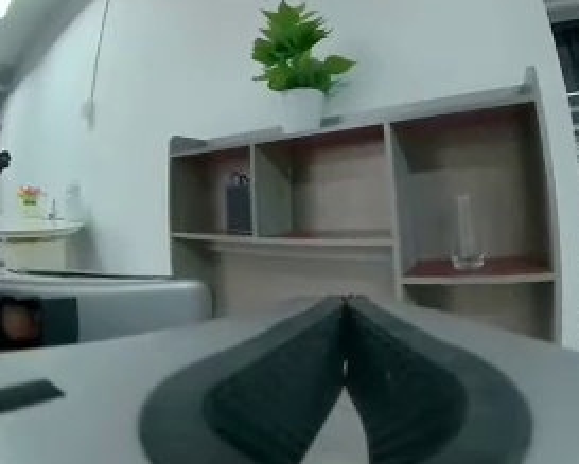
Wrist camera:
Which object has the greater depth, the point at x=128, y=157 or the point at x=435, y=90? The point at x=128, y=157
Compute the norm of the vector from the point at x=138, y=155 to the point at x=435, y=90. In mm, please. 1113 mm
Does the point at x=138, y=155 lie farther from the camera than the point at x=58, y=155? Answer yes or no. No
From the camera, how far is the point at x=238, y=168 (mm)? 857 mm
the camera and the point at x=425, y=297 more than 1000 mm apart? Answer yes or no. No
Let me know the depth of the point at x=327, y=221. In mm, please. 748 mm
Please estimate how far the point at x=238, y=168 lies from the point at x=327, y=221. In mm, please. 289 mm
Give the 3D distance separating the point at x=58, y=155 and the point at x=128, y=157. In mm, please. 1012 mm
